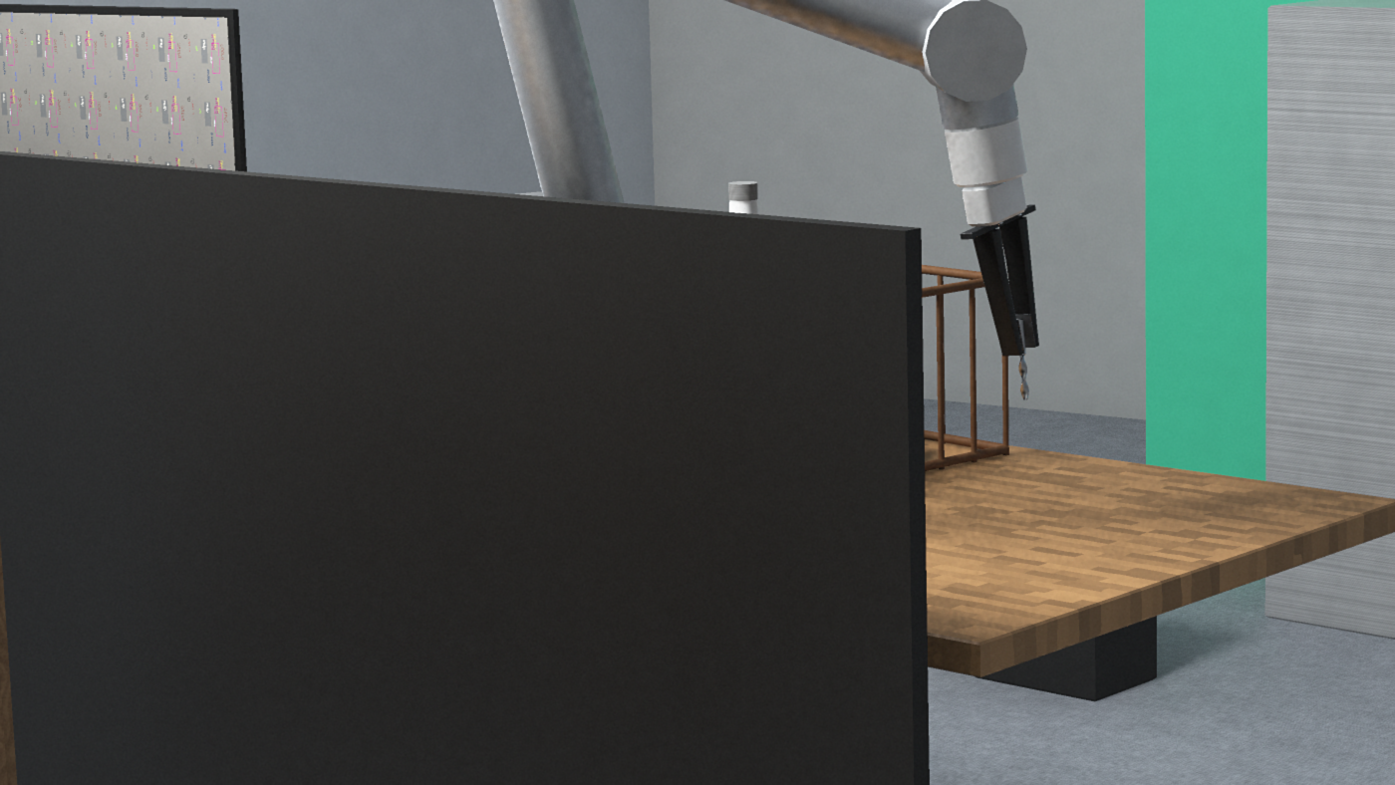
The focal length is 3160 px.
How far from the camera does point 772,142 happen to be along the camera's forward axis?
7.23m

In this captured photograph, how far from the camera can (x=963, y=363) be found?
23.048 ft

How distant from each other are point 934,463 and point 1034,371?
368.8cm

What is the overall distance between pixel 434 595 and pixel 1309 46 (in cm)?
243.4

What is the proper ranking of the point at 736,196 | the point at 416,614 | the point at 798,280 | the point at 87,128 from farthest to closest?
the point at 87,128 → the point at 736,196 → the point at 416,614 → the point at 798,280

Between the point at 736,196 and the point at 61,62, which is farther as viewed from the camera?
the point at 61,62

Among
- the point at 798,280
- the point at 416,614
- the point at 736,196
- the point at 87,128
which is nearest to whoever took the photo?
the point at 798,280

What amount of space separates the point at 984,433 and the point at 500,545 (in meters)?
3.94

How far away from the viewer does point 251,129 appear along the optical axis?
6.31 meters

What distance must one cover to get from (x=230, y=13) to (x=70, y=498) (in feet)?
1.74

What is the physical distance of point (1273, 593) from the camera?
5.08 meters

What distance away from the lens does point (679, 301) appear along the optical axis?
2.62 meters

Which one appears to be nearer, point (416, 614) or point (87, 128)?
point (416, 614)

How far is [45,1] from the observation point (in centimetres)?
584.0

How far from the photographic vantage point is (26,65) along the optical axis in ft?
11.49

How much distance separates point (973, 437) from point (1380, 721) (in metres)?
1.44

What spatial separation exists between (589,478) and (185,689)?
2.120ft

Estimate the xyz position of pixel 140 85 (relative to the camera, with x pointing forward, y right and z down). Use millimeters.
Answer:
(3390, -597, -330)

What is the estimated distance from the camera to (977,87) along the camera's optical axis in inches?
113.41

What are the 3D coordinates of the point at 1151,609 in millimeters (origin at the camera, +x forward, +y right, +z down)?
(2771, 398, 190)

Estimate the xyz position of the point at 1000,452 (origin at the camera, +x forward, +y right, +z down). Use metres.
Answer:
(3.334, 0.320, 0.064)

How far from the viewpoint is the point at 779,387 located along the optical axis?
100.80 inches

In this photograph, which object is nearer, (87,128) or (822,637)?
(822,637)
